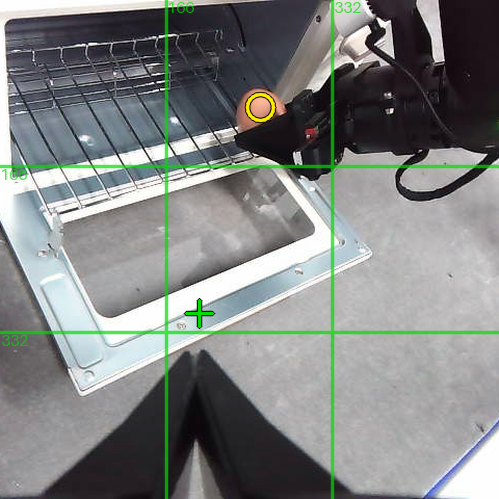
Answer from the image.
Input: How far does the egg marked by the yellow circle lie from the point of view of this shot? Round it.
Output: around 42 cm
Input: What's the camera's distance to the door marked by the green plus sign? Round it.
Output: around 37 cm
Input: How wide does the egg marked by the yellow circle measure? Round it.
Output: around 4 cm
